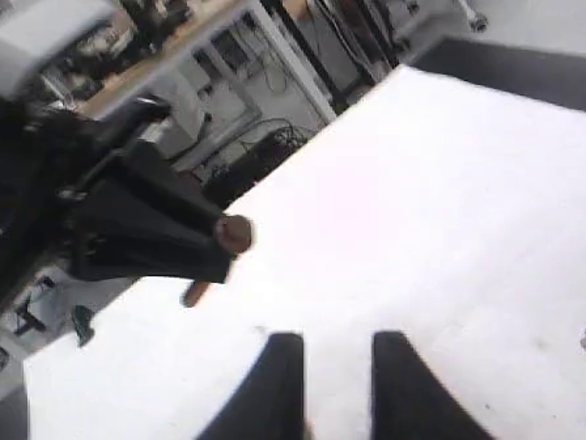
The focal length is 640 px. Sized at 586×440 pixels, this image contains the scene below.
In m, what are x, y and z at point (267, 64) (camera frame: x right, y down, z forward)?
(-0.134, -0.816, 3.361)

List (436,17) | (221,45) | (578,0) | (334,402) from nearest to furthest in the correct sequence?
(334,402), (578,0), (436,17), (221,45)

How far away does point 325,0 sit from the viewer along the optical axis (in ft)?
7.694

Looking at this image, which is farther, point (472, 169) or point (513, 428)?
point (472, 169)

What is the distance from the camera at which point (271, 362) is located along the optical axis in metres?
0.102

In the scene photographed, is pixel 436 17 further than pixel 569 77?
Yes

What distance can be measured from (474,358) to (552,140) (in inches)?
8.85

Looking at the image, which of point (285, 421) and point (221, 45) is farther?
point (221, 45)

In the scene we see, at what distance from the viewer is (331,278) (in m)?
0.582

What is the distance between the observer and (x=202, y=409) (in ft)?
1.821

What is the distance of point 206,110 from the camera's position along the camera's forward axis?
333.8 centimetres

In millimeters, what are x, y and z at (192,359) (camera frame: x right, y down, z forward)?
(-93, 131, 616)

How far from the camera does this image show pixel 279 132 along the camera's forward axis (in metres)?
2.306

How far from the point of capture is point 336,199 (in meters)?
0.676

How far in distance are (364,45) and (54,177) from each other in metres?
2.304

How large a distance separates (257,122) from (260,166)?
83.0 centimetres

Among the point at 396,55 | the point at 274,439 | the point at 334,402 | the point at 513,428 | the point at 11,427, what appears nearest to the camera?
the point at 274,439

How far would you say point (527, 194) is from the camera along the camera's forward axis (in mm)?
512

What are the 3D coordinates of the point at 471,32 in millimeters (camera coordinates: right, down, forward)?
(667, -702, 2338)

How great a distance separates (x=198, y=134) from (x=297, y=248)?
2560 mm

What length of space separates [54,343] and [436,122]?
0.525 metres

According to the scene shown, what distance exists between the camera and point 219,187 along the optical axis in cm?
215.9

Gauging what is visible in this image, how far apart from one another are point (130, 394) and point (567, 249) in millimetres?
422
